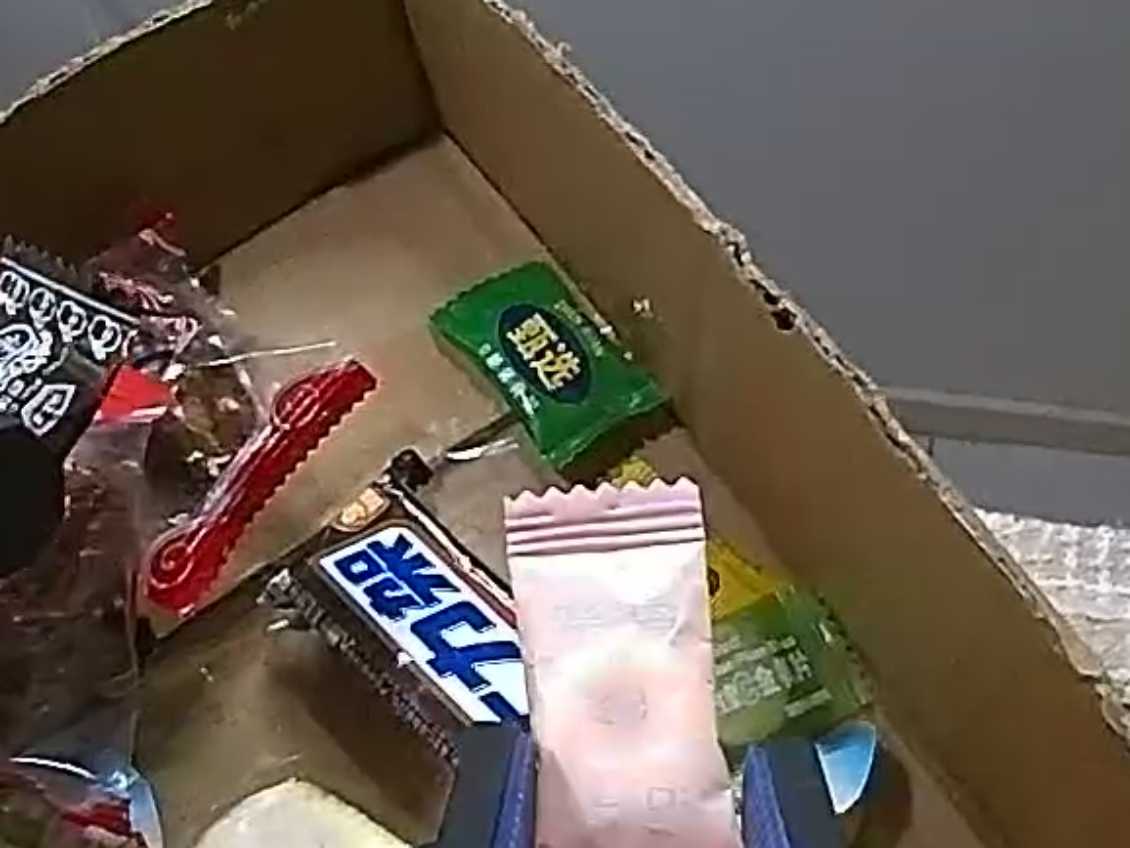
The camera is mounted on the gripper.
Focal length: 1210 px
Query: Making a collage where they overlap and the real depth order is kept, which of the pink sachet at (634, 817) or the green candy packet at (524, 323) goes behind? Format: JSON
Result: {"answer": "the green candy packet"}
Query: If only the left half of the picture were kept, would the part of the cardboard box at (350, 129) be cropped out? Format: JSON
Result: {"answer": "no"}
Query: If the green candy packet at (524, 323) were moved to exactly where the pink sachet at (634, 817) is, would it look bigger in the photo? Format: JSON
Result: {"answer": "yes"}
